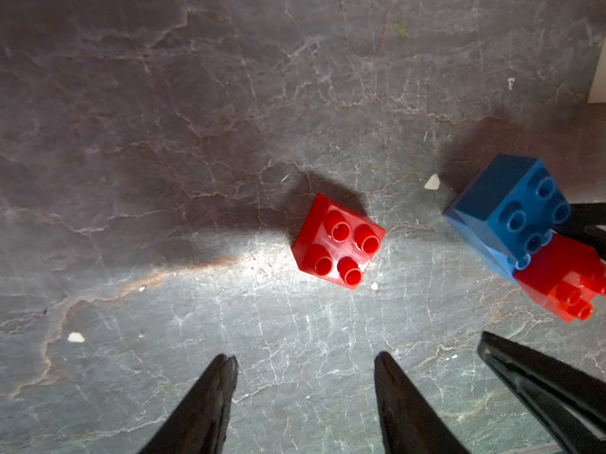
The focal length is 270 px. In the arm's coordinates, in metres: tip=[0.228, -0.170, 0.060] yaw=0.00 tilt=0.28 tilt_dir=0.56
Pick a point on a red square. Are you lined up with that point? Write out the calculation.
Red square: pixel (337, 243)
Where the gripper would land: (280, 288)
Gap right in the picture: about 0.023 m
Gap up in the picture: about 0.030 m
Picture right, in the arm's axes = (cos(yaw), sin(yaw)) = (cos(0.00), sin(0.00)) = (1.000, 0.000)
Picture up, in the arm's axes = (-sin(yaw), cos(yaw)) = (0.000, 1.000)
Move = gap right * picture right + gap up * picture up = 0.023 * (1.000, 0.000) + 0.030 * (0.000, 1.000) = (0.023, 0.030) m
Goal = tip + move = (0.228, -0.170) + (0.023, 0.030) = (0.251, -0.140) m
Length of the move = sqrt(0.023^2 + 0.030^2) = 0.038 m
Lined up (within 0.02 m)? 0.038 >= 0.02, so no
